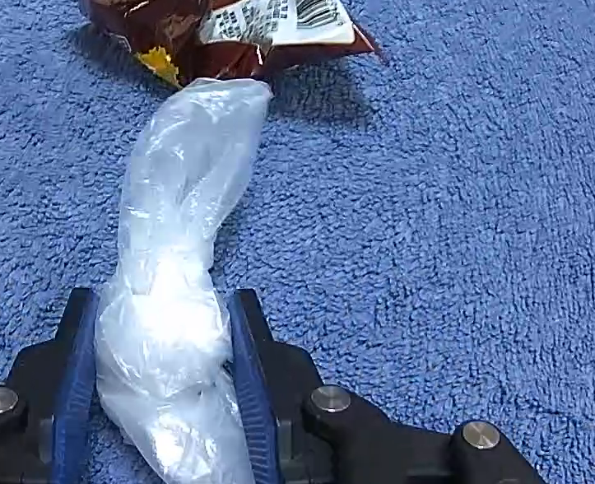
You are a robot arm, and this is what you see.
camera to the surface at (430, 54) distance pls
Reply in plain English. The estimated depth of the surface at (430, 54) from the camera is 19.1 centimeters.
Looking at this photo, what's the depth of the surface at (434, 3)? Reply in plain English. The camera is separated from the surface at (434, 3) by 20.7 centimeters.
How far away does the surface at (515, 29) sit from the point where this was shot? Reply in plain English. Relative to the camera, the surface at (515, 29) sits at a depth of 20.8 centimeters.
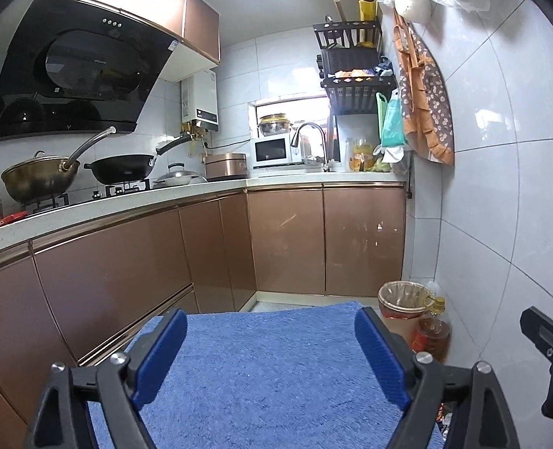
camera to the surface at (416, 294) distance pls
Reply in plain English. The estimated depth of the surface at (416, 294) from the camera is 96.6 centimeters.
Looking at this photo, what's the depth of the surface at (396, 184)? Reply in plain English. The camera is separated from the surface at (396, 184) by 111.7 centimeters.
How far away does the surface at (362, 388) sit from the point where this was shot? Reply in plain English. Relative to the camera, the surface at (362, 388) sits at a depth of 30.1 centimeters.
